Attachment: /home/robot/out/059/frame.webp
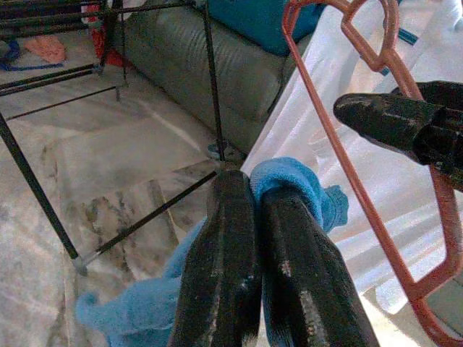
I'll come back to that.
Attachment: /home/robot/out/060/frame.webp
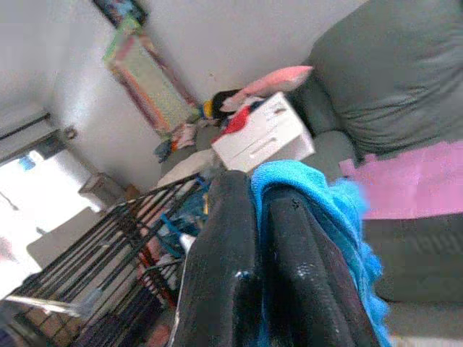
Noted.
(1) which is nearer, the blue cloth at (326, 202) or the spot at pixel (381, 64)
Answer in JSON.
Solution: {"estimate": "blue cloth at (326, 202)"}
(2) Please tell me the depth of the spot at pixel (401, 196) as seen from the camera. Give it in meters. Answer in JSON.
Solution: {"estimate_m": 0.846}
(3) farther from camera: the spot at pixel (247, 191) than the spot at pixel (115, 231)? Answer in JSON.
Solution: {"estimate": false}
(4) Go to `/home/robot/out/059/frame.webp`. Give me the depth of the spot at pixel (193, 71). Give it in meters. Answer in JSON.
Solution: {"estimate_m": 0.994}
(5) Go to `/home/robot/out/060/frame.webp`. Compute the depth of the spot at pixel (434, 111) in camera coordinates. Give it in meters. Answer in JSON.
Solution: {"estimate_m": 0.997}
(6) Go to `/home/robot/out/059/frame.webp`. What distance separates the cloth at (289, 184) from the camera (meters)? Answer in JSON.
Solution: {"estimate_m": 0.083}
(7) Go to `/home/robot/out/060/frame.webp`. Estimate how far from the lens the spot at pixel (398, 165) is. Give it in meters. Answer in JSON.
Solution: {"estimate_m": 0.980}
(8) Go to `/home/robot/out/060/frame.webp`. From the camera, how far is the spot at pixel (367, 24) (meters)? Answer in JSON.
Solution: {"estimate_m": 1.011}
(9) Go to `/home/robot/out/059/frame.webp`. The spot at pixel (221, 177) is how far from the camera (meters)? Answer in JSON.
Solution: {"estimate_m": 0.088}
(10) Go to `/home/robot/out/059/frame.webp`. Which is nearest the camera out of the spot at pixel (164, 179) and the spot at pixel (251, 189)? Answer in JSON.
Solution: {"estimate": "spot at pixel (251, 189)"}
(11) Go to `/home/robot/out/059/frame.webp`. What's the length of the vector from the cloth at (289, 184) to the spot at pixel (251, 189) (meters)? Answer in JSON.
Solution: {"estimate_m": 0.011}
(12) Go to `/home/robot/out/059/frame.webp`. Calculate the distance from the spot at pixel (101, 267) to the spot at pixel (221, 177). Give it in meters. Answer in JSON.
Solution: {"estimate_m": 0.776}
